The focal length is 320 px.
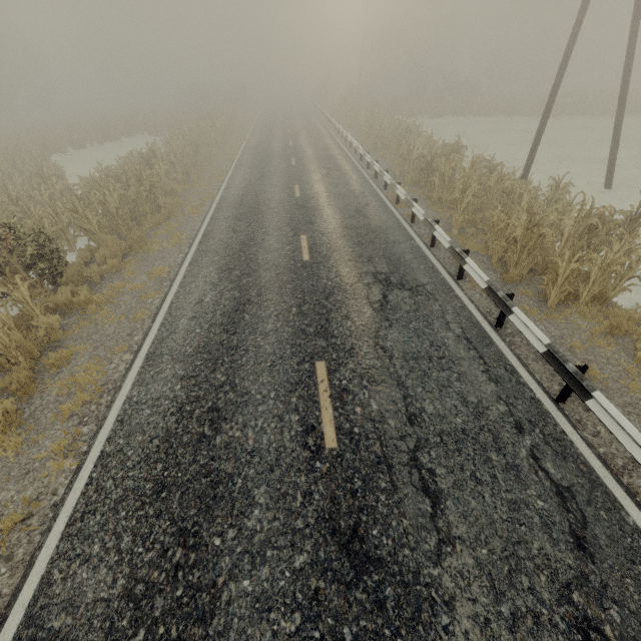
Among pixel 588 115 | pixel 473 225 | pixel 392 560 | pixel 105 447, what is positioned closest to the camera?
pixel 392 560

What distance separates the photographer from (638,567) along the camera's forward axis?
11.6 ft

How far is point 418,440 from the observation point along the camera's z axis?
4742 millimetres

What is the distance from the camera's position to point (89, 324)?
7.81m

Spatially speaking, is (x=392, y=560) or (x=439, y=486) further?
(x=439, y=486)

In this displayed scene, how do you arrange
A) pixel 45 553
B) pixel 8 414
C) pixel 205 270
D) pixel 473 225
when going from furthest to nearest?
pixel 473 225 > pixel 205 270 > pixel 8 414 > pixel 45 553

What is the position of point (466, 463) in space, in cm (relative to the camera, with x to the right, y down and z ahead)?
(203, 199, 446)

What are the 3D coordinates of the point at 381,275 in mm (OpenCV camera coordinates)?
(1603, -1179, 8477)

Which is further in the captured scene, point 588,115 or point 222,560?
point 588,115

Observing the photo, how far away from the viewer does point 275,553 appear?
12.2ft

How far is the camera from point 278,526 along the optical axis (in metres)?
3.93

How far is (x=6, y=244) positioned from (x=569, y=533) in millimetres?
12185

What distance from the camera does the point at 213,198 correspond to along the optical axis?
14.7 metres

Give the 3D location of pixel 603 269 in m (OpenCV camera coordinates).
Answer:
(6.09, -1.09, 6.90)

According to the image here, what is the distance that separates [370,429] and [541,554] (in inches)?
93.5

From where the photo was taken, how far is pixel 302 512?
404cm

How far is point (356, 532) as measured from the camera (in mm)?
3834

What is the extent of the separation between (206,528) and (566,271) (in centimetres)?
820

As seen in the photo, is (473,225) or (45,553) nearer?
(45,553)

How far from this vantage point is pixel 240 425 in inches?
200
